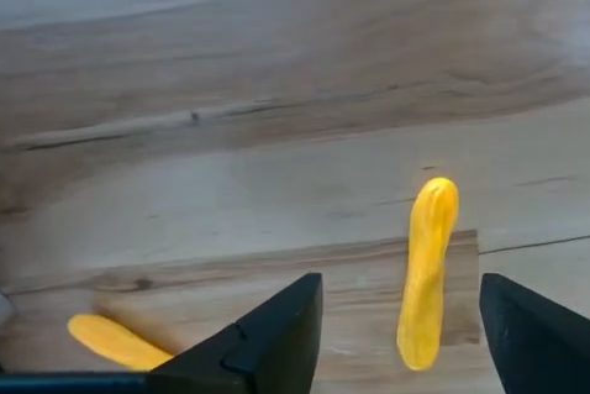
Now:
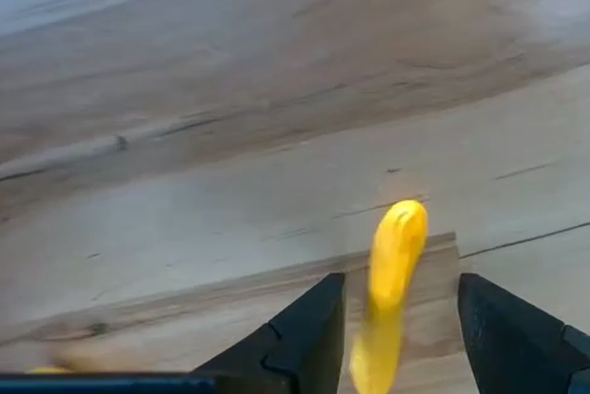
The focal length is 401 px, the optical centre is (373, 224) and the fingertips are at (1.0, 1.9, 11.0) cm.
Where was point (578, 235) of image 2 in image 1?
[588, 244]
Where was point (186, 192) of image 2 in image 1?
[245, 169]
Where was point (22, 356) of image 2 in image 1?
[72, 302]
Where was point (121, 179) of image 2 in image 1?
[189, 151]
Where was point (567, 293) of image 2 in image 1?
[572, 297]
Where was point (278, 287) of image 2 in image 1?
[316, 262]
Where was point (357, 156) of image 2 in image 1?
[400, 151]
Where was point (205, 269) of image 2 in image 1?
[250, 240]
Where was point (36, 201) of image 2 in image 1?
[113, 163]
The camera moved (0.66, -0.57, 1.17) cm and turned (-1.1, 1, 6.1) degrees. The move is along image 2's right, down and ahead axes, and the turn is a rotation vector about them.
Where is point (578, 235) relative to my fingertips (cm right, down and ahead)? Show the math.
In image 1: (588, 244)
Lens distortion: small
With the camera's turn undone = (588, 244) rotated by (1.1, -1, -6.1) degrees = (580, 214)
Disparity in y = 214 - 235 = -21 px
Pixels from centre = 214 - 224 = -10 px
Depth = (focal length × move down - pixels from centre × move ahead) / disparity = (401 × (-0.57) - (-10) × 1.17) / (-21) = (-228.57 - (-11.7)) / (-21) = -216.87 / (-21) = 10.3 cm
Right of the camera = (x - centre x) × depth / focal length = (578 - 373) × 10.3 / 401 = 5.3 cm
Down from the camera = (y - centre y) × depth / focal length = (235 - 224) × 10.3 / 401 = 0.3 cm
From the fingertips = (right, down, depth) - fingertips = (5.3, 0.3, 10.3) - (1.0, 1.9, 11.0) = (4.3, -1.6, -0.7) cm
Would the fingertips close on that exact spot? maybe
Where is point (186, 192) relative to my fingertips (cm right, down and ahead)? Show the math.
In image 1: (245, 169)
Lens distortion: small
With the camera's turn undone = (245, 169) rotated by (1.1, -1, -6.1) degrees = (231, 175)
Disparity in x = 231 - 186 = 45 px
Pixels from centre = 231 - 373 = -142 px
Depth = (focal length × move right - pixels from centre × move ahead) / disparity = (401 × 0.66 - (-142) × 1.17) / 45 = (264.66 - (-166.14)) / 45 = 430.8 / 45 = 9.6 cm
Right of the camera = (x - centre x) × depth / focal length = (186 - 373) × 9.6 / 401 = -4.5 cm
Down from the camera = (y - centre y) × depth / focal length = (192 - 224) × 9.6 / 401 = -0.8 cm
From the fingertips = (right, down, depth) - fingertips = (-4.5, -0.8, 9.6) - (1.0, 1.9, 11.0) = (-5.5, -2.7, -1.4) cm
Would the fingertips close on that exact spot? no
